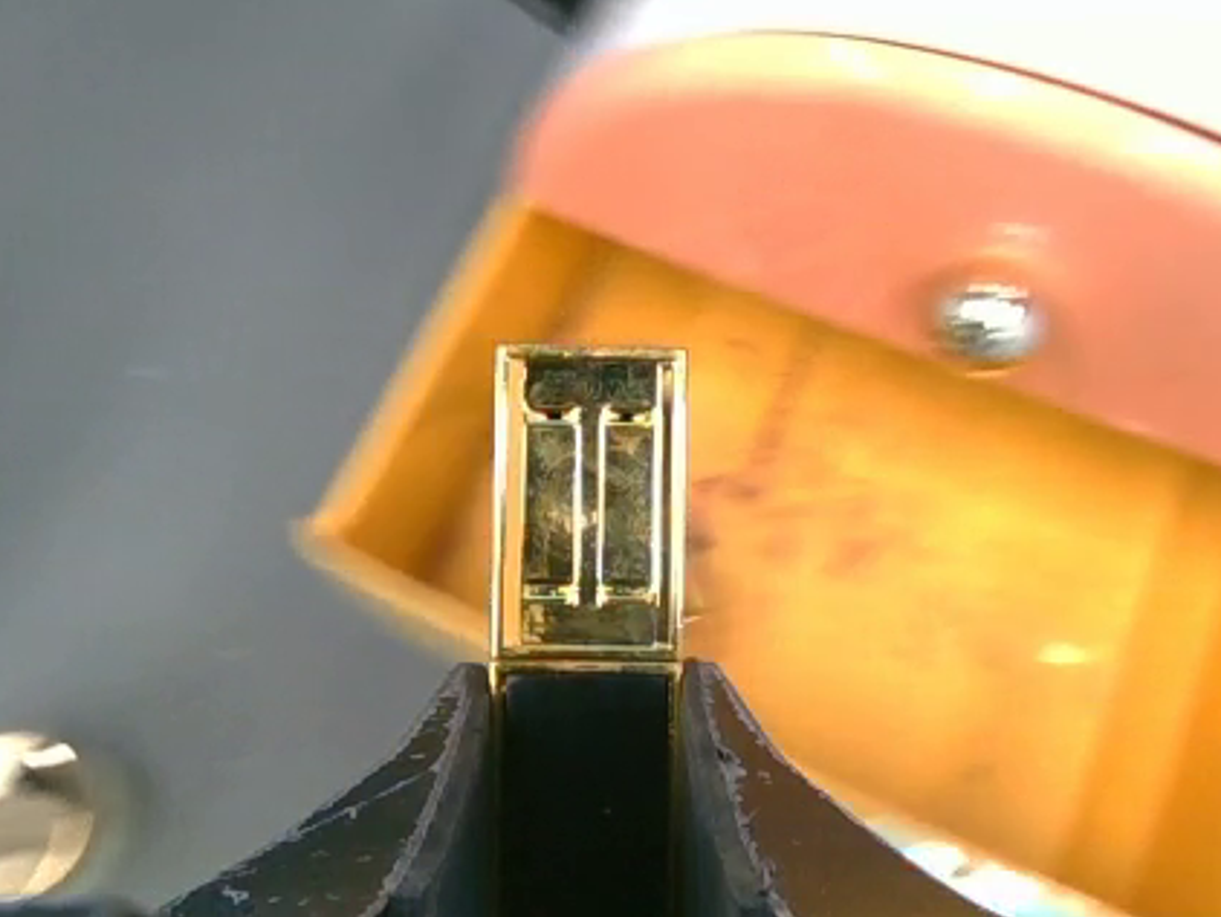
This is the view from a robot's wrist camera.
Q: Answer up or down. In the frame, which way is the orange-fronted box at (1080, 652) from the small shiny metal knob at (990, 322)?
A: Down.
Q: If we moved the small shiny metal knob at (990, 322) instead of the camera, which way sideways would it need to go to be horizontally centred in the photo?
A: Left.
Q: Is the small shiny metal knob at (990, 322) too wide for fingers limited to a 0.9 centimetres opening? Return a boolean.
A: True
